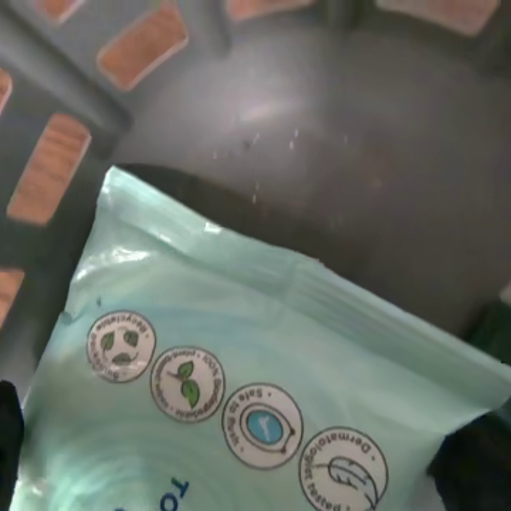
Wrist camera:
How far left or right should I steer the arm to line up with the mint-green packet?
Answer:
Right: 0.3 cm
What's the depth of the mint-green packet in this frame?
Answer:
8.4 cm
